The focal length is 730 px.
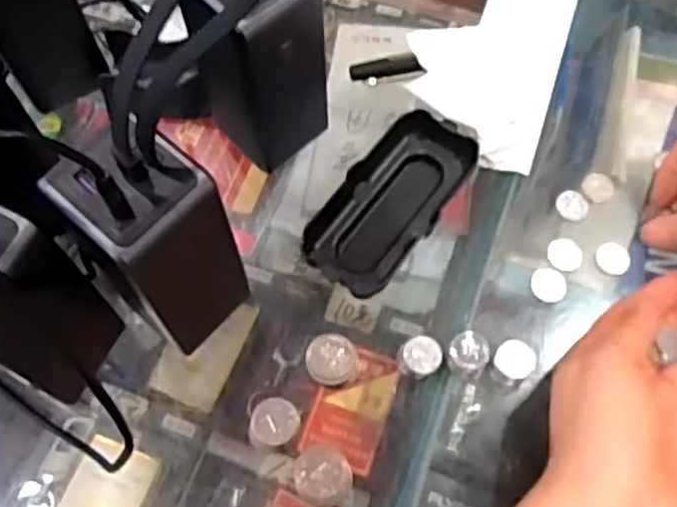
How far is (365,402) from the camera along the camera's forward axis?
54.5 centimetres

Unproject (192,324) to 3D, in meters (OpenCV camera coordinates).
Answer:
(-0.070, 0.033, 0.360)

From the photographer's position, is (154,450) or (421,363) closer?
(421,363)

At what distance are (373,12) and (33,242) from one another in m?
0.515

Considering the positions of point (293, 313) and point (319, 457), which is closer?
point (319, 457)

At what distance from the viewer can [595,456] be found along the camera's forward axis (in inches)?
11.62

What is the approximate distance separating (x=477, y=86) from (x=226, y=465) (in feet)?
1.066

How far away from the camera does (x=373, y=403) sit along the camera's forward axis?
0.545 m

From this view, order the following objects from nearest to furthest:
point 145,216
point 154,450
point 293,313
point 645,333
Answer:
point 145,216 < point 645,333 < point 154,450 < point 293,313

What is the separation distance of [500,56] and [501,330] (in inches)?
8.20

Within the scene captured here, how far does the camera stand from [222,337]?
574 mm

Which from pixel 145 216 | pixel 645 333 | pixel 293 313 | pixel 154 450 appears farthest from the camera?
pixel 293 313

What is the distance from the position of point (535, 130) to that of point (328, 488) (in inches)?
9.25

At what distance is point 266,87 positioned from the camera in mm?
350

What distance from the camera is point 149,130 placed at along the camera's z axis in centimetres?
26.5

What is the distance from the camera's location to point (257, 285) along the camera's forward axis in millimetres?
593

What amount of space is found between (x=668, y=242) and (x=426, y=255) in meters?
0.233

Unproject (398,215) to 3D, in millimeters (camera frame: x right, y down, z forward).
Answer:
(33, -22, 406)

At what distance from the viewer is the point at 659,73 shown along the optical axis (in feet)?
2.287

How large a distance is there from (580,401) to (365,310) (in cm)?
27.6

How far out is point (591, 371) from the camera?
31.6 centimetres

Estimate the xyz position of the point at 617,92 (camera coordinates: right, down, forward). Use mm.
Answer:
(213, -124, 548)

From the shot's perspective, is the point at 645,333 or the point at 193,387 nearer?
the point at 645,333
